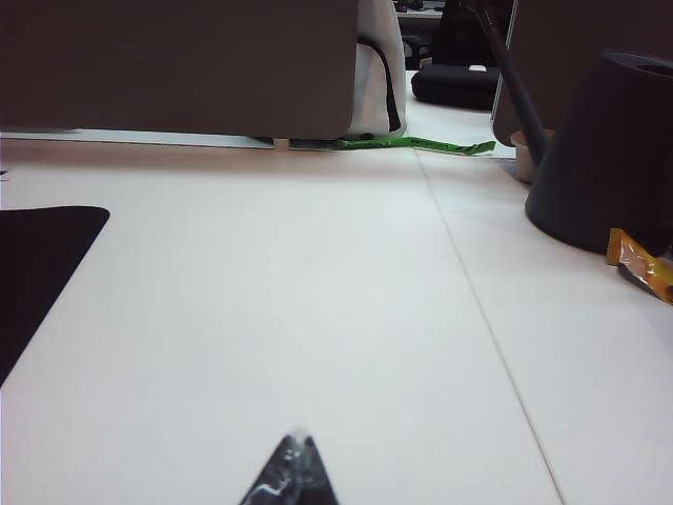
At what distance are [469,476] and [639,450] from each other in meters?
0.10

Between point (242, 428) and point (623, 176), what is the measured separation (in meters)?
0.40

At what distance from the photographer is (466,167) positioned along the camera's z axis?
678 mm

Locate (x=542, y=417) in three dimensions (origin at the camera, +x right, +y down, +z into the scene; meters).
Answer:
(0.122, 0.102, 0.294)

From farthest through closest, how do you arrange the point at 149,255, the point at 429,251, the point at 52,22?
the point at 52,22 → the point at 429,251 → the point at 149,255

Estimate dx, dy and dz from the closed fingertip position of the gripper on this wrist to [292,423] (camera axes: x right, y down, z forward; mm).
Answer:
(-20, 64, 185)

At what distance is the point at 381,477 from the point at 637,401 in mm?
180

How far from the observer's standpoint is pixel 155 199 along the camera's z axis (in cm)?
53.7

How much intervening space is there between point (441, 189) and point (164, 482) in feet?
1.51

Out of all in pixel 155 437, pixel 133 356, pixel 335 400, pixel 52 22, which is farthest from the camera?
pixel 52 22

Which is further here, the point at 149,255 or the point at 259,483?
the point at 149,255

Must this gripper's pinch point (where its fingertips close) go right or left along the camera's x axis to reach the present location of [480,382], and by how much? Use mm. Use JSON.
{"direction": "right", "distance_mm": 100}

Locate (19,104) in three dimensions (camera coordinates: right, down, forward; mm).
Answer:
(-445, -201, 659)

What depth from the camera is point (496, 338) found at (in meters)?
0.36

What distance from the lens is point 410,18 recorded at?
11.190 ft

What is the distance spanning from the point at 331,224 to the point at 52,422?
1.000ft

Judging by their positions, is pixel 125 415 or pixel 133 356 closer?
pixel 125 415

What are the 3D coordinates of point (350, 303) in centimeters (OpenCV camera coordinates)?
(0.7, 4.2, 38.5)

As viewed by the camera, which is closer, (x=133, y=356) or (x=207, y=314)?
(x=133, y=356)

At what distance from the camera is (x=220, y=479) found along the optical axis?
248 millimetres

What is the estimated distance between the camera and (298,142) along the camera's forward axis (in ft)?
2.37

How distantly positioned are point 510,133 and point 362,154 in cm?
21.1

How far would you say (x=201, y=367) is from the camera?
0.32 m

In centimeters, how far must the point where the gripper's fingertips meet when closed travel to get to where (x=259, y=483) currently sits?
16.9

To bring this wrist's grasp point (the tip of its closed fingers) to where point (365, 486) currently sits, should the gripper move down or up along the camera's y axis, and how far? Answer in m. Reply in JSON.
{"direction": "down", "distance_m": 0.085}

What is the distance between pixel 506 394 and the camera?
0.31 meters

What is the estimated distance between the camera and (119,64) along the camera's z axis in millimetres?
631
